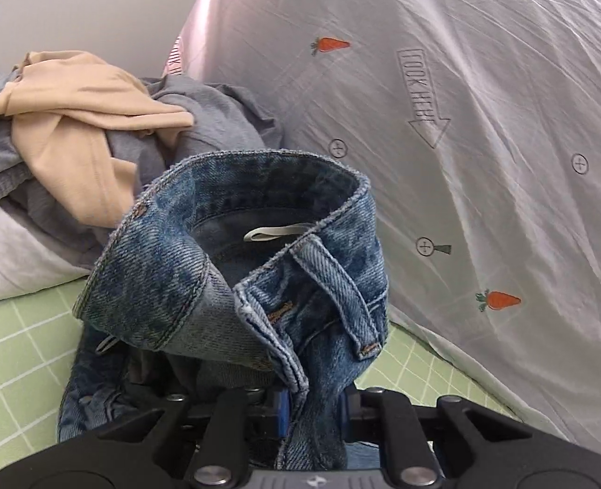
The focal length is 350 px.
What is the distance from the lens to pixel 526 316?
424 mm

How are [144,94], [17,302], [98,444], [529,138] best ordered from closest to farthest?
1. [98,444]
2. [17,302]
3. [144,94]
4. [529,138]

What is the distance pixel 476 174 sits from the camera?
16.16 inches

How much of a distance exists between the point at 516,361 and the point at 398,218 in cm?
28.6

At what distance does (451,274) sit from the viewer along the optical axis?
1.498ft

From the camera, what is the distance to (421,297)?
484mm

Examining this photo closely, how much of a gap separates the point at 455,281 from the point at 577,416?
1.118ft

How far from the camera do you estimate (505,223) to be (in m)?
0.409

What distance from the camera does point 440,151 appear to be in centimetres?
42.3

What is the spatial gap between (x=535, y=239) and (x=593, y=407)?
32.0 centimetres

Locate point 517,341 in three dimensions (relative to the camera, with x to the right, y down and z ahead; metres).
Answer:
(0.324, 0.135, 0.434)

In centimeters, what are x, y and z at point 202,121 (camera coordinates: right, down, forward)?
(-10.2, -13.2, 34.4)

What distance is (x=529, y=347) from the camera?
1.402 feet

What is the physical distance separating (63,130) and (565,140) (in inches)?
22.43

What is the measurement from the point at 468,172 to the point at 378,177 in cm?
12.5

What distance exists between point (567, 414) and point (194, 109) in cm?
70.3

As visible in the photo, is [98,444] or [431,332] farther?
[431,332]

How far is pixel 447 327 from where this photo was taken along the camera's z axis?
476 mm

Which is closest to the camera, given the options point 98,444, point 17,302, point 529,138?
point 98,444

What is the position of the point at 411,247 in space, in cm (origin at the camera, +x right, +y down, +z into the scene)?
(15.5, 0.2, 47.5)

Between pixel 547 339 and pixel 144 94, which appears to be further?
pixel 547 339

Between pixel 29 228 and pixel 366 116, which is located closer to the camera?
pixel 29 228

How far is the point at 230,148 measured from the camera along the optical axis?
35.8 centimetres
